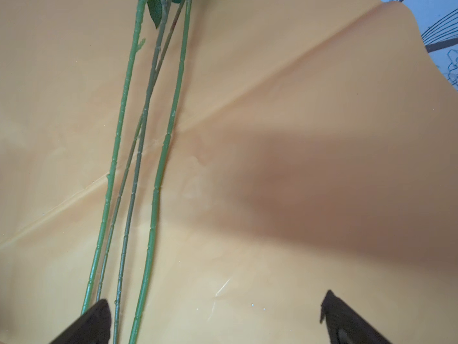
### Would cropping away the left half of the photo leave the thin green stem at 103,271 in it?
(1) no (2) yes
(1)

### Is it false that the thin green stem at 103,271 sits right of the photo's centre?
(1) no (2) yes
(2)

